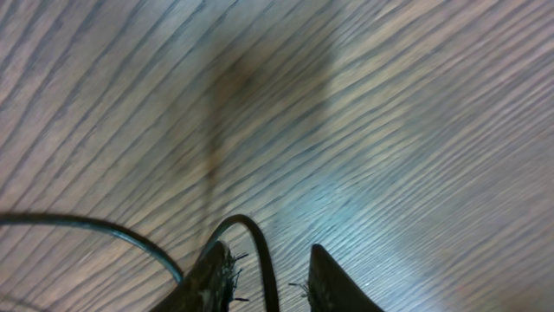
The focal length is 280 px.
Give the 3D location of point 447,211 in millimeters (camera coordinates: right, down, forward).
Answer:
(111, 36, 178)

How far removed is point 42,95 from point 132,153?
4.7cm

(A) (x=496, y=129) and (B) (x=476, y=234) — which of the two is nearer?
(A) (x=496, y=129)

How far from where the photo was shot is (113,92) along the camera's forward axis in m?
0.134

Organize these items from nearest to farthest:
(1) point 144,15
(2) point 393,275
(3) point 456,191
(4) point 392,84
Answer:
(1) point 144,15, (4) point 392,84, (3) point 456,191, (2) point 393,275

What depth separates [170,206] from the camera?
0.159 m

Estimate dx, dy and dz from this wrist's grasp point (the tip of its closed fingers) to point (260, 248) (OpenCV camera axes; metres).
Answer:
(-0.009, 0.024, 0.081)

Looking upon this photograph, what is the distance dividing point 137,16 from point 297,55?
0.074m

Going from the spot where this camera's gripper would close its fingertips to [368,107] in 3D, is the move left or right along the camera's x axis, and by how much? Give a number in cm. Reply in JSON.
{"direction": "right", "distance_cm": 5.0}

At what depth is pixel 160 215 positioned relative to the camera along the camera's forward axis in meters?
0.161

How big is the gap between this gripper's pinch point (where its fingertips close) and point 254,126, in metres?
0.072

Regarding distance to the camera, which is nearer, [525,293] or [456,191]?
[456,191]

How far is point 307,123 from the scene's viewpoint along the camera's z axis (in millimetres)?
148

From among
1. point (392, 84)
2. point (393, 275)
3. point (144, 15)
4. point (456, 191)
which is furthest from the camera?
point (393, 275)

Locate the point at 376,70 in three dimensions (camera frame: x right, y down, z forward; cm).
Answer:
(5.1, -4.2, 14.1)

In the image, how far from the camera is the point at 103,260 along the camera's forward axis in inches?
6.66

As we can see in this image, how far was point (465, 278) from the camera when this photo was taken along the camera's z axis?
0.202 m

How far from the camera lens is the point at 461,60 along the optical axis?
0.142 metres

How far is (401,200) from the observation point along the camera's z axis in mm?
172

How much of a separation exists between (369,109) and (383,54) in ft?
0.092

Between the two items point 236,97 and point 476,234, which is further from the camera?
point 476,234

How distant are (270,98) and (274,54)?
21 millimetres

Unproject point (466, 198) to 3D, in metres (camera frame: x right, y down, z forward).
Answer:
(0.121, 0.028, 0.175)

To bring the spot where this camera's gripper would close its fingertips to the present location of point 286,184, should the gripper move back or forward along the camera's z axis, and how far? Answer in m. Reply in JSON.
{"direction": "forward", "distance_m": 0.066}

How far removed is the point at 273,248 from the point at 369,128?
0.304 feet

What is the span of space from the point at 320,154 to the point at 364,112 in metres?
0.032

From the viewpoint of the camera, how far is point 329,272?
0.235 ft
